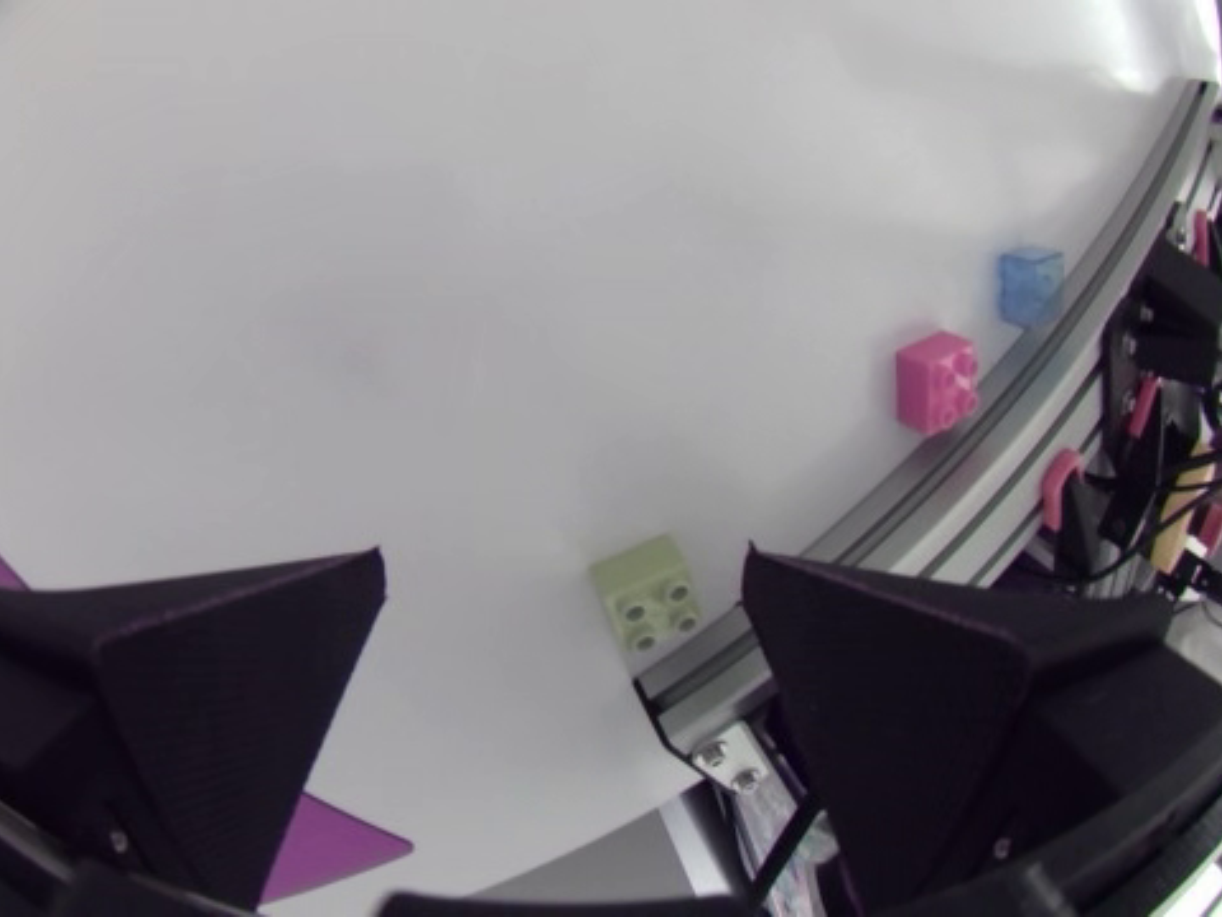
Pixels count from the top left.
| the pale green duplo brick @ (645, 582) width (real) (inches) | 1 |
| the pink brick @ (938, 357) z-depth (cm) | 18 |
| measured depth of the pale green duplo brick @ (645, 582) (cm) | 18 |
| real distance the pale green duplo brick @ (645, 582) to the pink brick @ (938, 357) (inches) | 5 |
